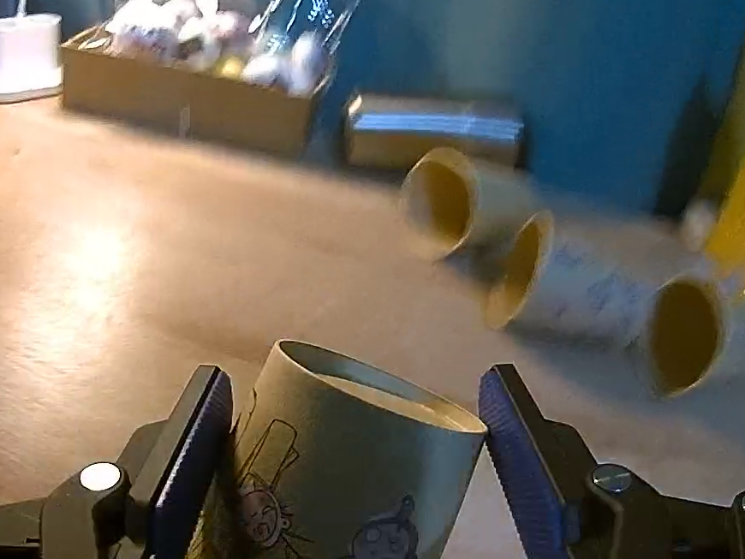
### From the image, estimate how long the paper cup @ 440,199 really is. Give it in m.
0.102

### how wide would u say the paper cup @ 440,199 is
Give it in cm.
6.9

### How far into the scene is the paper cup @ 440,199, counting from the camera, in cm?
40.2

